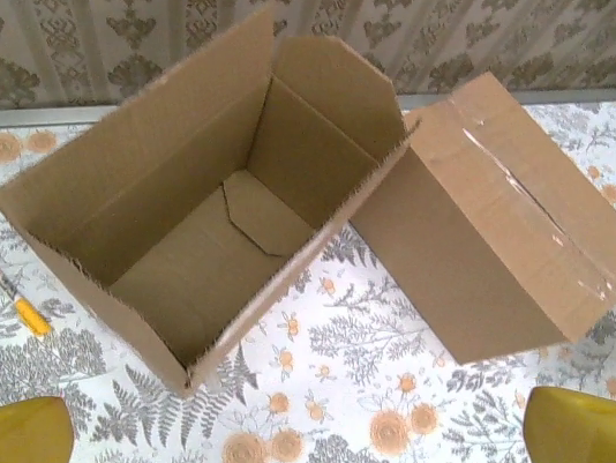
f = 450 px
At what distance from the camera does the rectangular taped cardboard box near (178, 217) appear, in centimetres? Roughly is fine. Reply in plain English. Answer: The photo places the rectangular taped cardboard box near (178, 217) at a depth of 46 centimeters.
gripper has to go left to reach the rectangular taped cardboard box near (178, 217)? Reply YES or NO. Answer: YES
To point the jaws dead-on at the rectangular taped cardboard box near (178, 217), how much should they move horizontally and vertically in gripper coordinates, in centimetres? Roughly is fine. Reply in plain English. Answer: The in-plane displacement from the gripper axis to the rectangular taped cardboard box near (178, 217) amounts to 11 centimeters to the left and 10 centimeters down.
